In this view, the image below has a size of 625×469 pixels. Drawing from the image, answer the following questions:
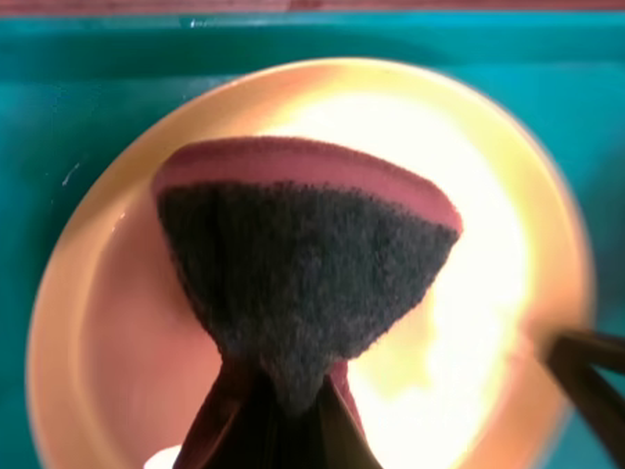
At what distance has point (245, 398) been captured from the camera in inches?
3.19

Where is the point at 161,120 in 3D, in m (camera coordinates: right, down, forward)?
(-0.048, -0.036, 0.140)

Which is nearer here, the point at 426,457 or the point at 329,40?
the point at 329,40

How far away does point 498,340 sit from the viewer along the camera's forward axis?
7.49 inches

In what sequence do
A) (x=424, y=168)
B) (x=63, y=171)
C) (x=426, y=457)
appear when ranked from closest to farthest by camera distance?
(x=63, y=171), (x=424, y=168), (x=426, y=457)

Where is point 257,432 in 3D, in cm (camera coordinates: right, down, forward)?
(-0.8, 3.0, 6.7)

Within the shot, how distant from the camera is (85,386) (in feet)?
0.483

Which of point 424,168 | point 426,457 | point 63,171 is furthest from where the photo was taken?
point 426,457

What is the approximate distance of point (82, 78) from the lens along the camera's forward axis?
0.130 m

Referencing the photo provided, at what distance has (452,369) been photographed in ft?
0.615

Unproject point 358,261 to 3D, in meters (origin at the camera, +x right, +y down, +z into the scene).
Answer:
(0.008, 0.005, 0.082)

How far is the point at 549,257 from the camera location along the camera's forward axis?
0.602 feet

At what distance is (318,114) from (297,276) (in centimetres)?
8.7

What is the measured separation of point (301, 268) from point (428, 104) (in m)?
0.102

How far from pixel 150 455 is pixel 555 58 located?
0.209m

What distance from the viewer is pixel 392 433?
0.609 ft

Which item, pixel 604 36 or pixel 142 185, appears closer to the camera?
pixel 142 185

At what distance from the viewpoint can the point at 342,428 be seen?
0.069 m

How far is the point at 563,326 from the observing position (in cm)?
19.0

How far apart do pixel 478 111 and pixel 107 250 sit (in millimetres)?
133

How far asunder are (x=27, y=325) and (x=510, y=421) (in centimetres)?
19.3

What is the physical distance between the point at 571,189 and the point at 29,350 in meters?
0.210
